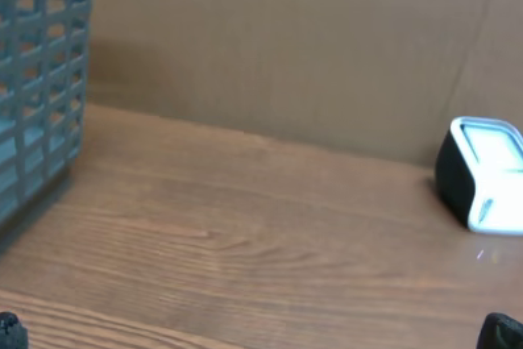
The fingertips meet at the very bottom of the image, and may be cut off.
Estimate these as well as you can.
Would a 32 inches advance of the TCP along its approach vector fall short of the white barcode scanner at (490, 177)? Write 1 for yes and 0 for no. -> 0
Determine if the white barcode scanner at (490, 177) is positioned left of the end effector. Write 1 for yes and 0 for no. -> 0
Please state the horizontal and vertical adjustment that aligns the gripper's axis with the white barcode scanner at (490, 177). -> right: 10.2 inches, then down: 4.6 inches
